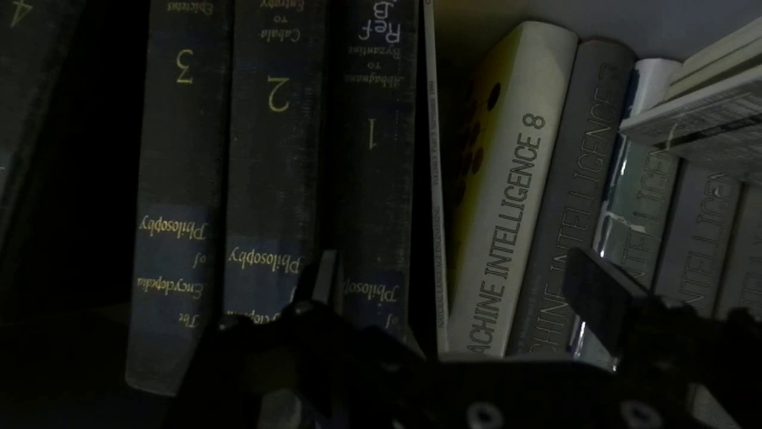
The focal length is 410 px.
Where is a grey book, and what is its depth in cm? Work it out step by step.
Position in the image: (575, 179)
Edge pixels: (543, 193), (600, 206)
Size in the image = sqrt((600 - 543)**2 + (206 - 193)**2) = 58 px
Actual size ~ 3.7 cm
Distance = focal length * actual size / size in the image = 410 * 3.7 / 58 = 26.2 cm
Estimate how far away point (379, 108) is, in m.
0.200
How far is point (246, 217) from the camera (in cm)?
18.9
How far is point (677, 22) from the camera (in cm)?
23.2
